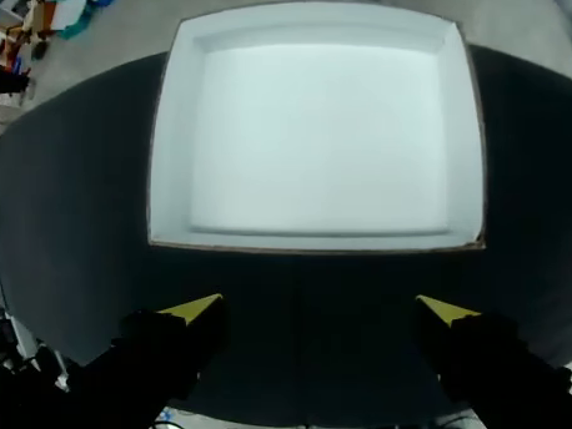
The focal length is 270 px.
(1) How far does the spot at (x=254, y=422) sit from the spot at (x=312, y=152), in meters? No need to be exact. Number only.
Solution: 0.49
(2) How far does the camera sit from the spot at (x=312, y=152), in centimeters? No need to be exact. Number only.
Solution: 35
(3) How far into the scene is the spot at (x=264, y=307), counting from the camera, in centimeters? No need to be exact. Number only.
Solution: 37
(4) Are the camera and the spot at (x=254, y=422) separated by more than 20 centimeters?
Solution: Yep
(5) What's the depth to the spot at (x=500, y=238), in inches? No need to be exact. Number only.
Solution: 12
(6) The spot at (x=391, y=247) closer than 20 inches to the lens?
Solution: Yep
